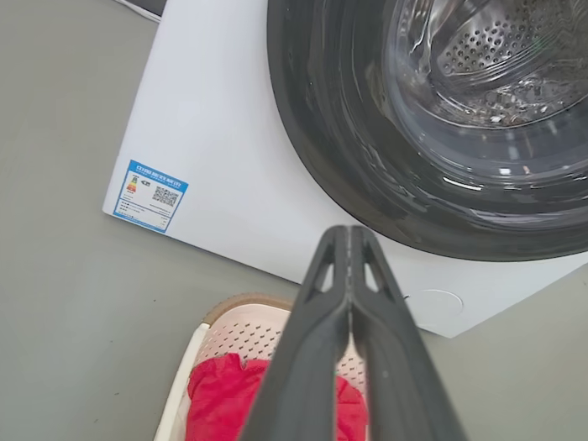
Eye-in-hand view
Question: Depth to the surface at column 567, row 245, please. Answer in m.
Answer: That's 0.42 m.

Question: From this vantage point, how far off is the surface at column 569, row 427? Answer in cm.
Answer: Close to 72 cm.

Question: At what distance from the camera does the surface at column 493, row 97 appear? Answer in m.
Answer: 0.39 m or so.

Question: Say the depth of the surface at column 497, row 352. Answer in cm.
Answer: About 75 cm.

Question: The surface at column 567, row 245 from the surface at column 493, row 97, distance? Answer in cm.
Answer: Roughly 19 cm.

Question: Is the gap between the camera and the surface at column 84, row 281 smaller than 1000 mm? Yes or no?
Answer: Yes

